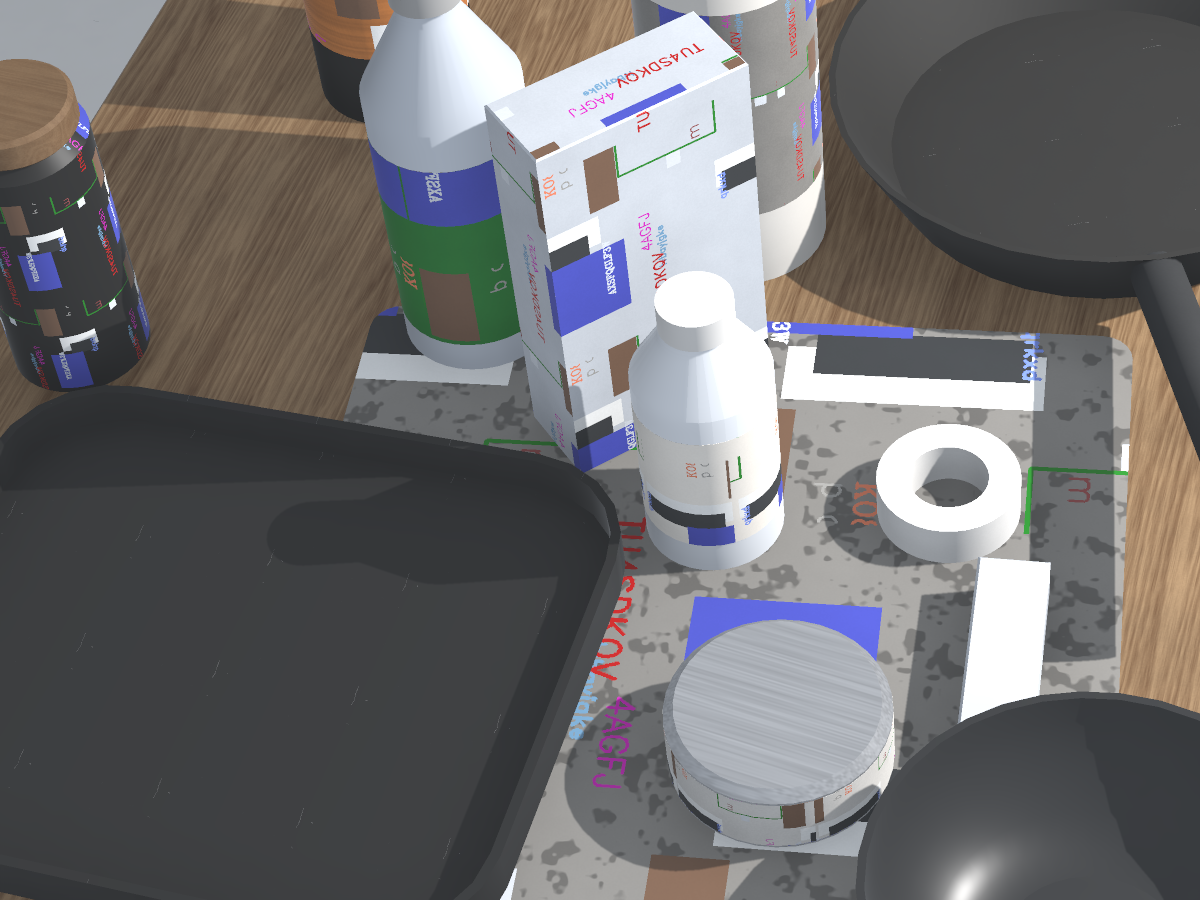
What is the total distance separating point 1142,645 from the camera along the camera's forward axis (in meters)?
1.096

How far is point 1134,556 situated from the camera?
1.125 metres

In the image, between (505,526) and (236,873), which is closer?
(236,873)

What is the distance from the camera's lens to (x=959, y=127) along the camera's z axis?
129.8cm

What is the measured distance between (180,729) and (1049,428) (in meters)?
0.373

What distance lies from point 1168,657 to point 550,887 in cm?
25.3

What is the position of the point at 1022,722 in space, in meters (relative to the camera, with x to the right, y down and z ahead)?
(0.152, 0.098, 1.024)

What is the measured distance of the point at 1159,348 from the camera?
44.82 inches

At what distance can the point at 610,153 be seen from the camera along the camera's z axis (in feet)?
3.513

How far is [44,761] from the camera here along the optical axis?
110.2cm

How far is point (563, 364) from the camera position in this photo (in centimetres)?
113.4

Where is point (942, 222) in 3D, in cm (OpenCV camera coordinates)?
(14.4, -9.5, 119.8)

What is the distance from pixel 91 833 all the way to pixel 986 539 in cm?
36.4

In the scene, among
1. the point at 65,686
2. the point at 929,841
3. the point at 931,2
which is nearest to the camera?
the point at 929,841

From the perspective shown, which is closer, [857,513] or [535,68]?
[857,513]

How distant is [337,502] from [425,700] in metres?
0.113

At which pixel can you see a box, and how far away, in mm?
(622, 215), 1095 mm

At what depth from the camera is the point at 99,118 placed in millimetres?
1365
